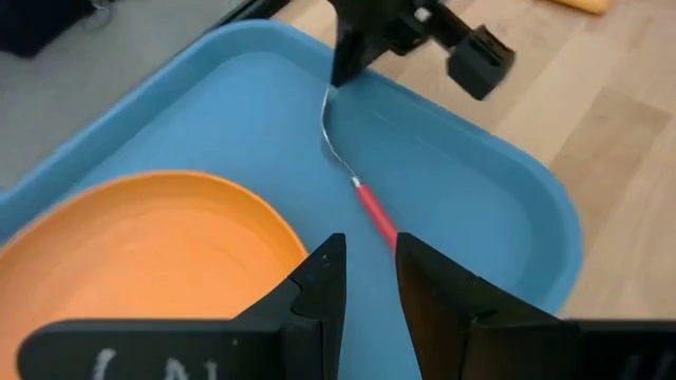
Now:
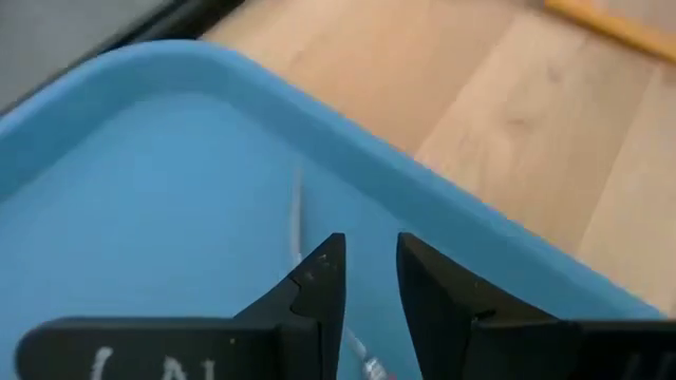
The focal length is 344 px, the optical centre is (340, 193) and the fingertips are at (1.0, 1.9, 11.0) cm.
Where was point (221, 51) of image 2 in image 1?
[281, 24]
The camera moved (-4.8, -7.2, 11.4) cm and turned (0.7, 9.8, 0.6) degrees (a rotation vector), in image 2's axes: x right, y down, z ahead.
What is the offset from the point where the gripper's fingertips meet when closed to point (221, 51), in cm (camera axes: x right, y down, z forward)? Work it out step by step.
Match in image 1: (281, 24)
Lens distortion: small
Corrected for the turn = (281, 24) rotated by (-0.7, -9.8, -0.6) degrees = (217, 23)
Disparity in y = 23 - 51 = -28 px
Pixels from centre = 23 - 193 = -170 px
Depth = (focal length · move down - pixels from centre · move ahead) / disparity = (344 · (-7.2) - (-170) · 11.4) / (-28) = (-2476.8 - (-1938)) / (-28) = -538.8 / (-28) = 19.2 cm
Right of the camera ≈ -6.8 cm
Down from the camera ≈ -8.1 cm
Offset = (right, down, depth) - fingertips = (-6.8, -8.1, 19.2) - (1.0, 1.9, 11.0) = (-7.8, -10.0, 8.2) cm
Between the fingers? no
